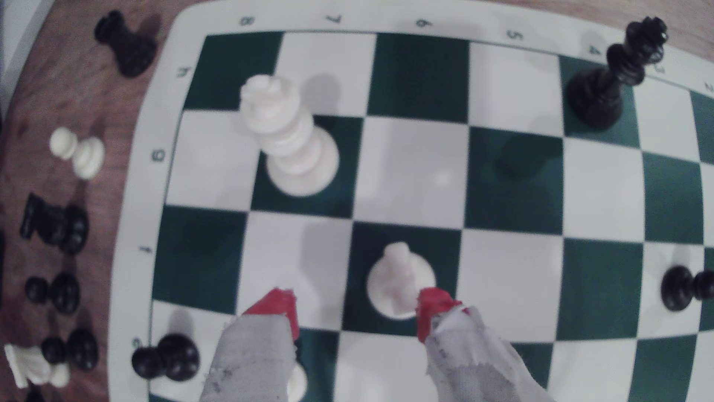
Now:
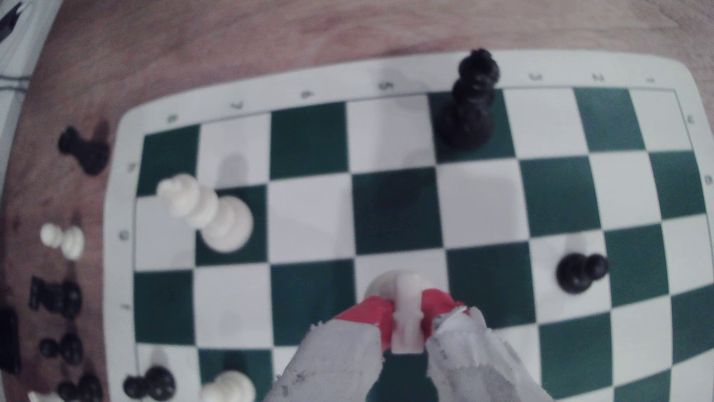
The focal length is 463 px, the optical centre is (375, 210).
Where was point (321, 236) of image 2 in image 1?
[425, 195]
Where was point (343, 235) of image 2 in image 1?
[452, 200]
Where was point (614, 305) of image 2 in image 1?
[701, 328]
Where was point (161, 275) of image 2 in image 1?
[201, 213]
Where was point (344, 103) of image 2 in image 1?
[467, 42]
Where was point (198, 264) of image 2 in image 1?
[254, 206]
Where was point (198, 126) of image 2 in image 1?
[279, 34]
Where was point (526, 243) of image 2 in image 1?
[640, 246]
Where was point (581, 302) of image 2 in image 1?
[677, 320]
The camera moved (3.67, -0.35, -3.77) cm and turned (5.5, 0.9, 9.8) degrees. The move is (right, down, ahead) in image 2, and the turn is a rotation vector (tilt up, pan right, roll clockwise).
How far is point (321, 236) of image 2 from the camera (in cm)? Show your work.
Match in image 1: (425, 195)
Lens distortion: small
With the camera's turn undone = (425, 195) rotated by (-5.5, -0.9, -9.8) degrees = (418, 232)
Parallax in x = 418 − 321 = 97 px
Pixels from centre = 418 − 375 = 43 px
Depth = (focal length × move right − pixels from centre × move ahead) ÷ parallax = (463 × 3.67 − 43 × (-3.77)) ÷ 97 = (1699.21 − (-162.11)) ÷ 97 = 1861.32 ÷ 97 = 19.2 cm
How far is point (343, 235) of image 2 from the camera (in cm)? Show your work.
Match in image 1: (452, 200)
Lens distortion: small
With the camera's turn undone = (452, 200) rotated by (-5.5, -0.9, -9.8) degrees = (446, 232)
Parallax in x = 446 − 343 = 103 px
Pixels from centre = 446 − 375 = 71 px
Depth = (focal length × move right − pixels from centre × move ahead) ÷ parallax = (463 × 3.67 − 71 × (-3.77)) ÷ 103 = (1699.21 − (-267.67)) ÷ 103 = 1966.88 ÷ 103 = 19.1 cm
